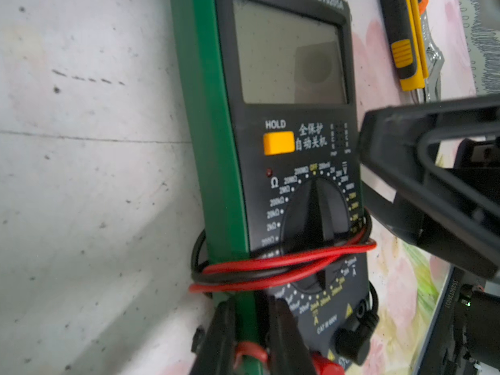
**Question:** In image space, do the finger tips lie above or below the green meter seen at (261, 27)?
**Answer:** below

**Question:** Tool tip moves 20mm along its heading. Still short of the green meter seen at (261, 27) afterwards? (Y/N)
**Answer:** Y

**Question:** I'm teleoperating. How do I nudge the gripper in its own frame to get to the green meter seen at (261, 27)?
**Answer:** right by 3mm, up by 85mm and forward by 47mm

